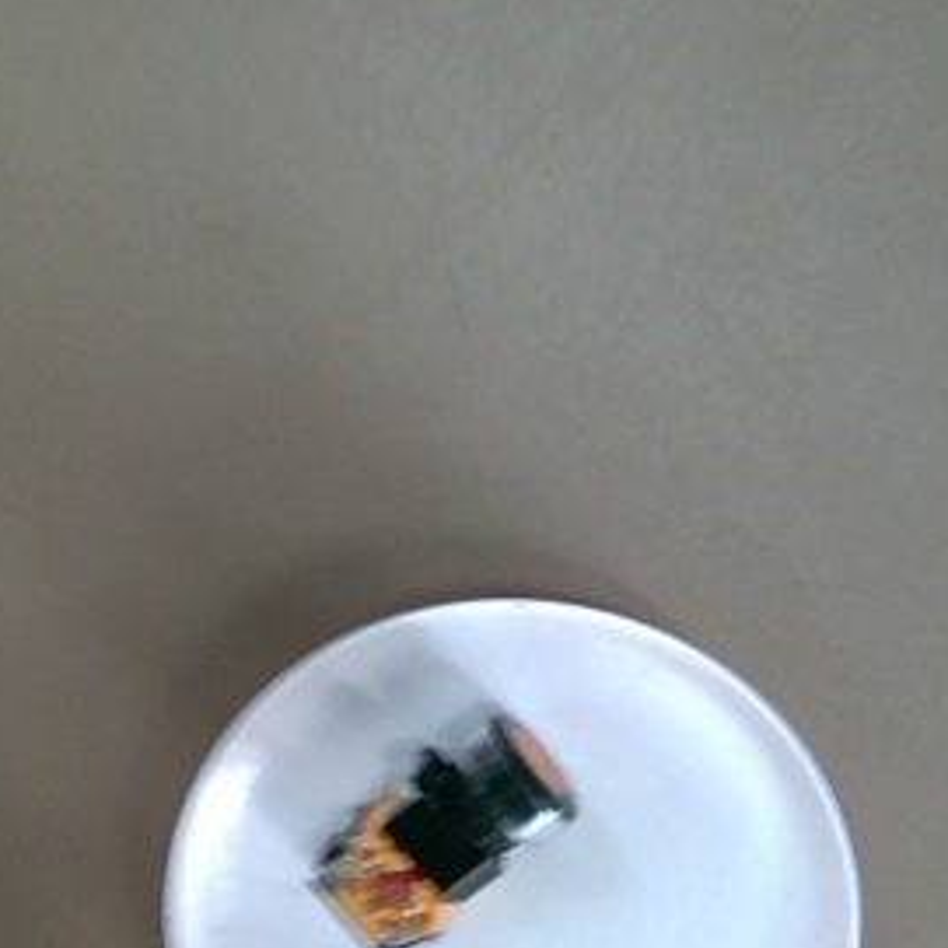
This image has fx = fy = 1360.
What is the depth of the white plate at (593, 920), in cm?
36.8
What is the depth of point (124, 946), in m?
0.399
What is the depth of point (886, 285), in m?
0.337
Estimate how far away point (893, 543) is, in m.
0.350
